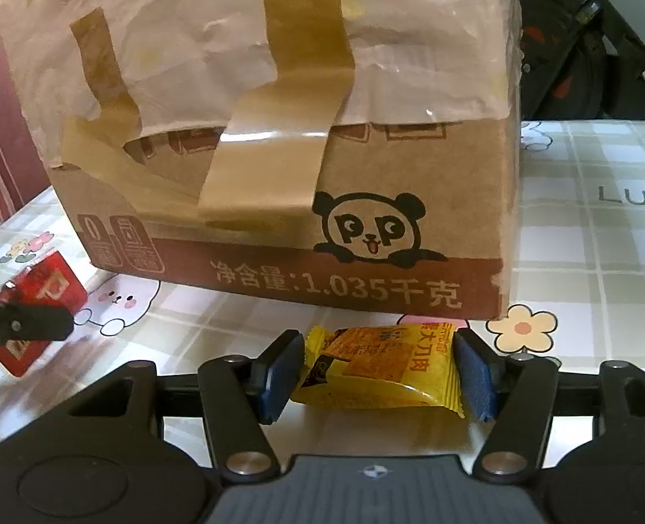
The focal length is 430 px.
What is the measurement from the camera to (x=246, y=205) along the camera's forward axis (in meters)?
0.102

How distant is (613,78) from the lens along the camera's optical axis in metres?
0.863

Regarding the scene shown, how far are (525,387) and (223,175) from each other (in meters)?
0.084

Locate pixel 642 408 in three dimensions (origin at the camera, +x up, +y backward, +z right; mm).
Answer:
(-31, -65, 62)

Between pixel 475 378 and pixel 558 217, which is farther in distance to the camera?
pixel 558 217

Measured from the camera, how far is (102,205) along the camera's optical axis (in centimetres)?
23.5

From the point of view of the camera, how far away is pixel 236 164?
0.104m

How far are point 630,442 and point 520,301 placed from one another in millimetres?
132

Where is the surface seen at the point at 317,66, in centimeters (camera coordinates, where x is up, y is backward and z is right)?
(6.2, -13.0, -0.3)

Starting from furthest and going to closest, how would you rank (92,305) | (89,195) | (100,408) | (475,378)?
(92,305)
(89,195)
(475,378)
(100,408)

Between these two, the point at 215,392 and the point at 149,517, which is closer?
the point at 149,517

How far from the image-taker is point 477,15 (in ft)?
0.333

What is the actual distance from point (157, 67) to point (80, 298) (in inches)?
5.33

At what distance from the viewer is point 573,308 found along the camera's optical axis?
6.47 inches

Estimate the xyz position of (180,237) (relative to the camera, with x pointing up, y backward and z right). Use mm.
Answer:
(12, -221, -75)

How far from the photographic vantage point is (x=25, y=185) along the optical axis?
1.765ft

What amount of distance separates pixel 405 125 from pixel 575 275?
115mm

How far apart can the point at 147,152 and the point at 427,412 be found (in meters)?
0.164

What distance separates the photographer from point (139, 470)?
0.182ft

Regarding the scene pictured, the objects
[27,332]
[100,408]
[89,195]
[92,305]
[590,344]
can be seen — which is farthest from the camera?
[92,305]

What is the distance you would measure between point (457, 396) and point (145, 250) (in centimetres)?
19.5

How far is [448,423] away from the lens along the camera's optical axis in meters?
0.142

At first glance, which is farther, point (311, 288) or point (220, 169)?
point (311, 288)
